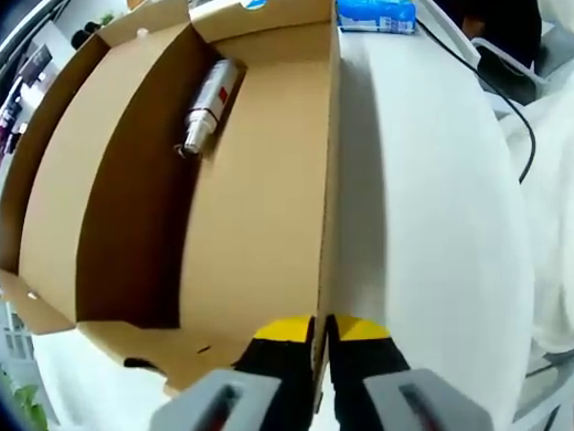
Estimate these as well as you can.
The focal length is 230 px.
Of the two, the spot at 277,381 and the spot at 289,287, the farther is the spot at 289,287.
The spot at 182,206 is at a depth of twenty centimetres.
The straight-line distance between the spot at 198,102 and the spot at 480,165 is twenty-six centimetres.
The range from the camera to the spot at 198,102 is nineteen centimetres.
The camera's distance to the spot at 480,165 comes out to fourteen centimetres.
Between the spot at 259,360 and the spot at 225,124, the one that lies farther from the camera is the spot at 225,124.
